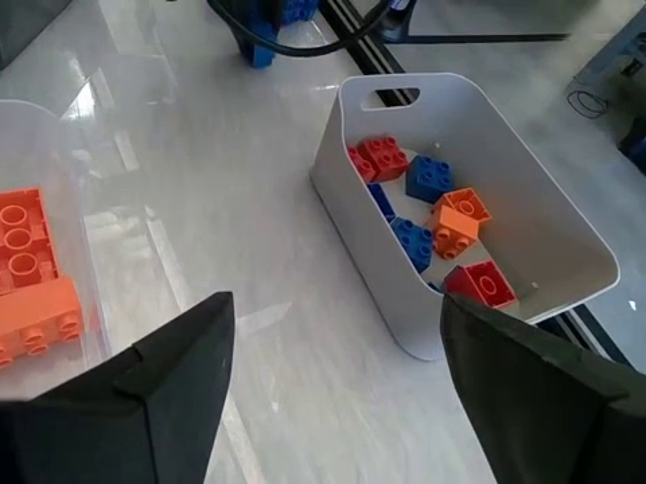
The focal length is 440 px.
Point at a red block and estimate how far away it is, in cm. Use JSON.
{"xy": [477, 280], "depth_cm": 28.7}
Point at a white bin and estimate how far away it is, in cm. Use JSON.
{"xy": [549, 250], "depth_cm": 32.0}
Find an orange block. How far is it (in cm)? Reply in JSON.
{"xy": [11, 210], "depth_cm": 22.5}
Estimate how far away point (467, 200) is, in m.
0.355
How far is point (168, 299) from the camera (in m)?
0.266
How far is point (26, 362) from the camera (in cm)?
22.4
